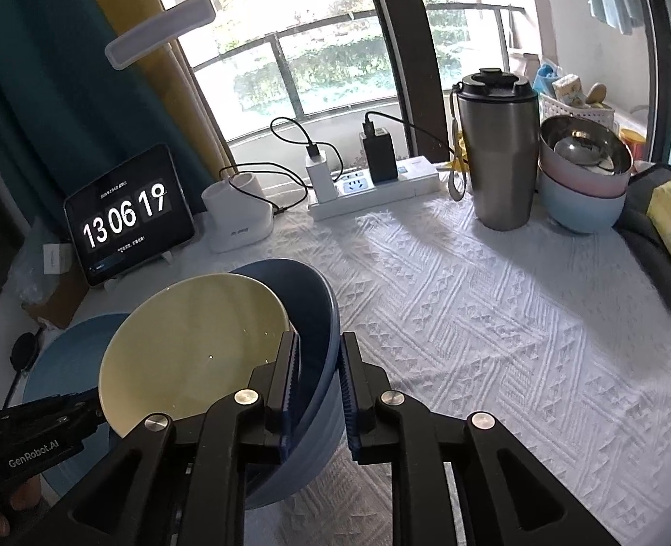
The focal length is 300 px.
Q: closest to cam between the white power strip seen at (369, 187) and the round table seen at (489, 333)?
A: I'd say the round table.
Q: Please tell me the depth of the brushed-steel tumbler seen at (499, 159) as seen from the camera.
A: Around 245 mm.
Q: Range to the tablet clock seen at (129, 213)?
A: I'd estimate 405 mm.
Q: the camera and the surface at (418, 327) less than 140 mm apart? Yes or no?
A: no
